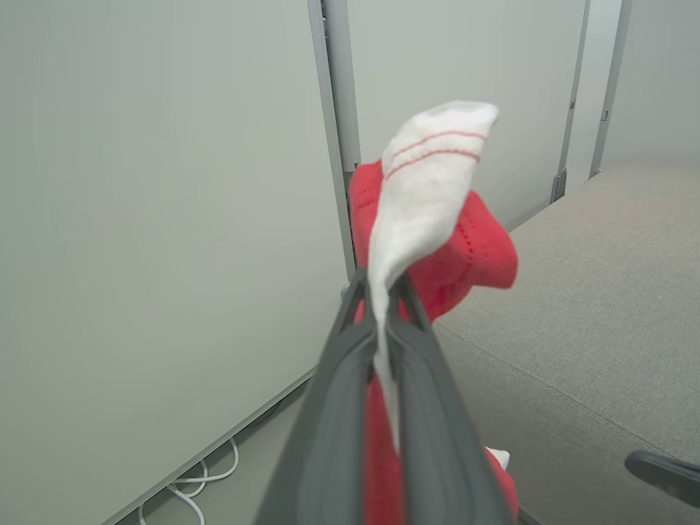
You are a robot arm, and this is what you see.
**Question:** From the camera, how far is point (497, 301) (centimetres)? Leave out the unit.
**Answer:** 51.8

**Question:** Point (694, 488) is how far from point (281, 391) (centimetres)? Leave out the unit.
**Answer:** 75.7

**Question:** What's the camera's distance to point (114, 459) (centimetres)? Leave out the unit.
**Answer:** 59.4

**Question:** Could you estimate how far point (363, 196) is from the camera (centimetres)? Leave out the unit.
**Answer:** 10.7

